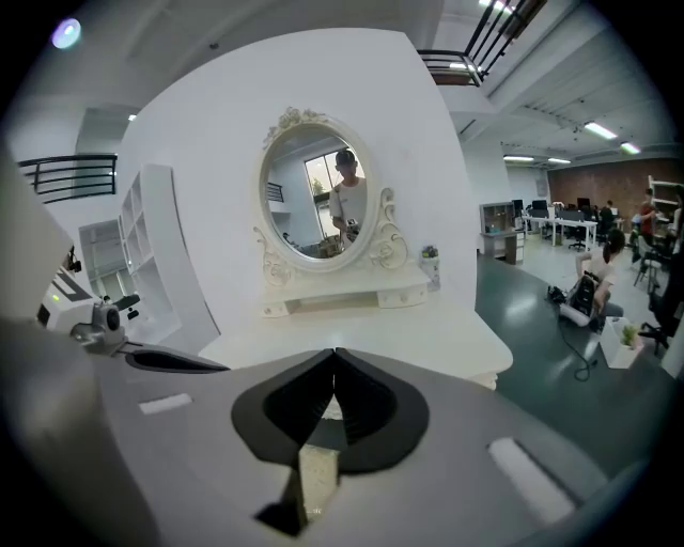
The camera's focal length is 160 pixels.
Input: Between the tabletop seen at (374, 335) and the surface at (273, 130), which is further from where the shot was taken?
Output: surface at (273, 130)
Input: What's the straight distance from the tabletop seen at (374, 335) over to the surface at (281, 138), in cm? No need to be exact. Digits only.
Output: 82
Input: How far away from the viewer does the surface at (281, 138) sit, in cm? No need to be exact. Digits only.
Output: 55
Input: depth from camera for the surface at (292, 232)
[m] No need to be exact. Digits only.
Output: 0.70
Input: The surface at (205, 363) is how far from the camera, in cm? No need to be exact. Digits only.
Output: 10
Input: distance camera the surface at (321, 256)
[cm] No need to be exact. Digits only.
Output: 69
